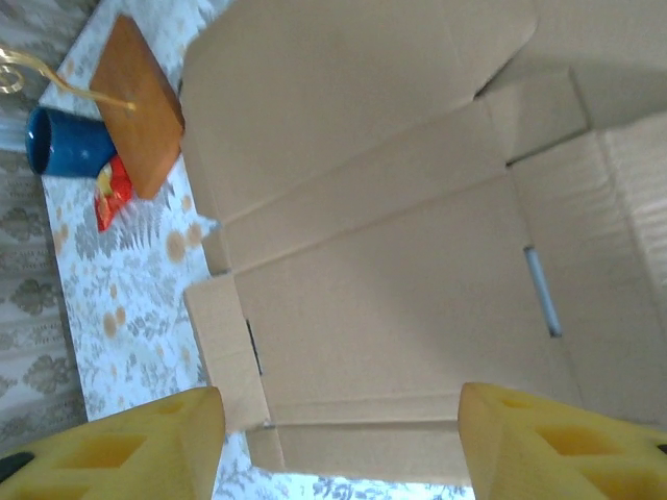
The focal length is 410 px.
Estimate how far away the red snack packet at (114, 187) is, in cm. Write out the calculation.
Real span ≈ 9.1 cm
Opposite edges: (107, 227), (119, 160)
Span in the image = √((119 − 107)² + (227 − 160)²) = 68 px
Distance = focal length × real span / span in the image = 410 × 9.1 / 68 = 54.9 cm
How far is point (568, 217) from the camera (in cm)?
24.4
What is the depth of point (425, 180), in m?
0.30
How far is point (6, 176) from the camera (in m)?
0.76
